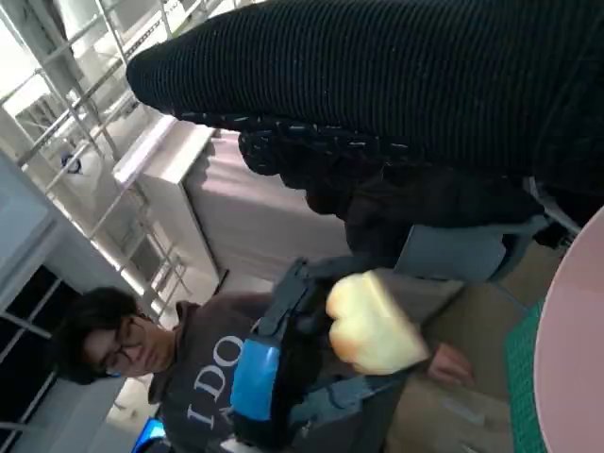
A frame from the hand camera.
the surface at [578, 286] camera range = 9.8 inches.
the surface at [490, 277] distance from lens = 58.1 inches.
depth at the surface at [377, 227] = 56.2 inches.
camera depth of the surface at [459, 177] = 47.2 inches.
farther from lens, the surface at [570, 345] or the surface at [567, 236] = The surface at [567, 236].
